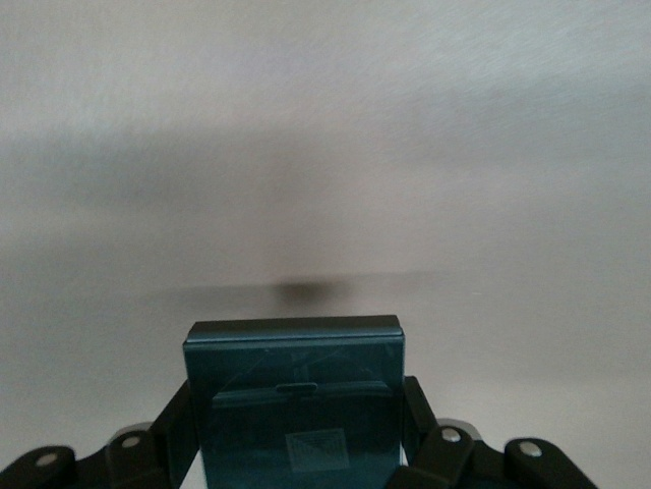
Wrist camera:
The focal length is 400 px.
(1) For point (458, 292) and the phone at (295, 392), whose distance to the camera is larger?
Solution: point (458, 292)
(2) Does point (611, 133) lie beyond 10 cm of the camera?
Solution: Yes.
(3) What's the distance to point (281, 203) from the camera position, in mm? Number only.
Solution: 177
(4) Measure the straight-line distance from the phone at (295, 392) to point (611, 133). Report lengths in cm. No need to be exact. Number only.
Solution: 17
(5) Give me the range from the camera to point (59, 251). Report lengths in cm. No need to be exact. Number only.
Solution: 18
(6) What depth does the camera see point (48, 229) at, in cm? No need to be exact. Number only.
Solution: 18
